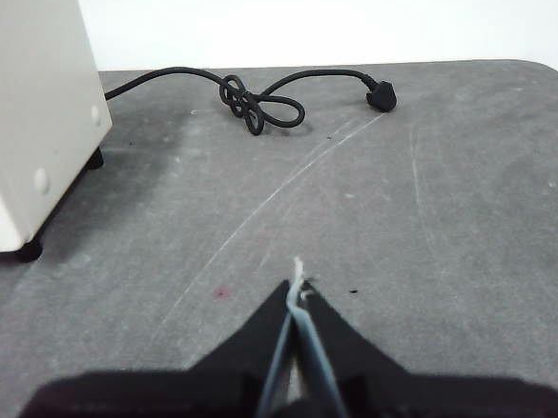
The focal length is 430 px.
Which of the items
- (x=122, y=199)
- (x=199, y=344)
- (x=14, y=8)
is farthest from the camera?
(x=122, y=199)

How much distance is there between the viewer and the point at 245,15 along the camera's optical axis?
2.178 feet

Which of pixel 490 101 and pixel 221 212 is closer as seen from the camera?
pixel 221 212

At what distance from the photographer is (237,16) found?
665 millimetres

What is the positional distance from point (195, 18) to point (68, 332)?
1.787ft

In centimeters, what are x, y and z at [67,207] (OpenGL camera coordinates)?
(-18.4, 0.2, -38.4)

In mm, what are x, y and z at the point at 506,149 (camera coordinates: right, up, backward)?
(237, 61, -439)

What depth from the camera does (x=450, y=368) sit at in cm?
23.4

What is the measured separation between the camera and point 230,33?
0.681m

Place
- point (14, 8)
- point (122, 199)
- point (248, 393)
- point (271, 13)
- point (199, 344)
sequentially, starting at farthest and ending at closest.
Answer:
point (271, 13) → point (122, 199) → point (14, 8) → point (199, 344) → point (248, 393)

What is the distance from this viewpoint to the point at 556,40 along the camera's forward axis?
0.657m

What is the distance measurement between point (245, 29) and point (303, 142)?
0.298 metres

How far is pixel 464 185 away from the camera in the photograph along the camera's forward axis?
0.386 metres

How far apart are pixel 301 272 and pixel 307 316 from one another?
0.196m

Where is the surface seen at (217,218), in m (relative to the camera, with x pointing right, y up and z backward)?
(-0.052, -0.008, -0.361)

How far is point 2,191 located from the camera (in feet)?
0.890

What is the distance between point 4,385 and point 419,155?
38.5cm

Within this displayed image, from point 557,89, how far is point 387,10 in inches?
10.48

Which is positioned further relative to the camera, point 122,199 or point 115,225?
point 122,199

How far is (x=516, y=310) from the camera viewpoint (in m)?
0.263

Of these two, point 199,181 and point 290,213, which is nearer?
point 290,213

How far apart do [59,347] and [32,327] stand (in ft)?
0.092

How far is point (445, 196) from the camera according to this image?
0.372m
